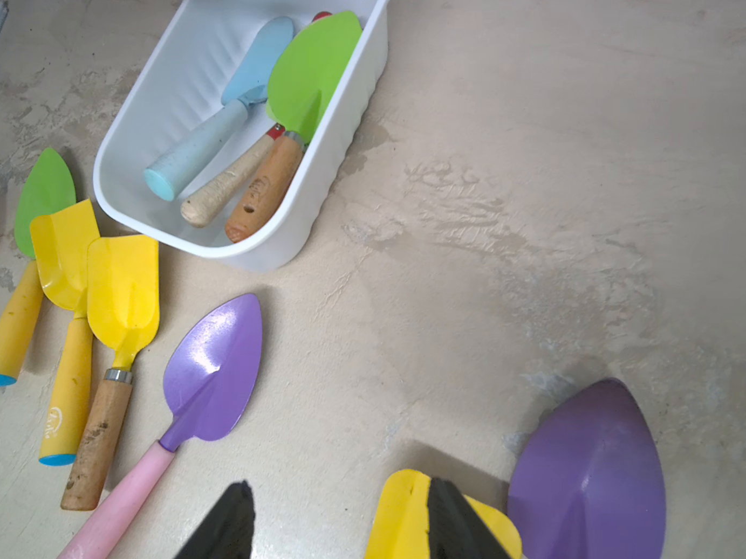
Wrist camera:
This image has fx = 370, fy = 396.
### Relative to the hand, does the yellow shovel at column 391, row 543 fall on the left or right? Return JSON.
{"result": "right"}

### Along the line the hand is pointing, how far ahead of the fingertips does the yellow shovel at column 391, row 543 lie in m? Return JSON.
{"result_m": 0.067}

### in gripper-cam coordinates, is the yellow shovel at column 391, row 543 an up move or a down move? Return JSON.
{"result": "down"}

